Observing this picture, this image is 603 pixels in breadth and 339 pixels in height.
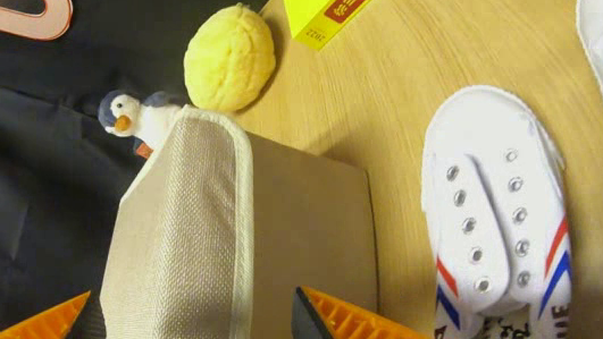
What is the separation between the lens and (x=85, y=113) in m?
1.108

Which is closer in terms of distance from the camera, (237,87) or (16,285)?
(237,87)

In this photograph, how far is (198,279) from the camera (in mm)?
175

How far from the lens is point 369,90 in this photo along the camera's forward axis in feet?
1.168

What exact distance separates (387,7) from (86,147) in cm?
110.9

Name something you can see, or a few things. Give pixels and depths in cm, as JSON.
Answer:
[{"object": "storage box", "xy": [239, 289], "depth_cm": 18.1}]

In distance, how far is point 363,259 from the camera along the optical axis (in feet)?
0.860

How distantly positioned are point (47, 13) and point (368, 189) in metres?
0.935

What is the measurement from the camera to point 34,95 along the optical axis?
101.8cm

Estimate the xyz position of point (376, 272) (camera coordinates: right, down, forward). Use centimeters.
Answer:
(6.0, 8.7, 26.9)

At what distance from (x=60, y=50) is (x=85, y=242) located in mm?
681

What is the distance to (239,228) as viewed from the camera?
202 millimetres

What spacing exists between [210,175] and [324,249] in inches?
3.65

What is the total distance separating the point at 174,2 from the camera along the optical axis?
74.8 cm

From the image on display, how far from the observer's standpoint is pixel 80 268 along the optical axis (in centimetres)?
92.7

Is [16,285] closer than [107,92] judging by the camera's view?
Yes

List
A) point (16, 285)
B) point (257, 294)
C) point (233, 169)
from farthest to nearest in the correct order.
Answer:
point (16, 285) > point (233, 169) > point (257, 294)

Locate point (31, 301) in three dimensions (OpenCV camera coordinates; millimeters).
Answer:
(-715, 452, 781)
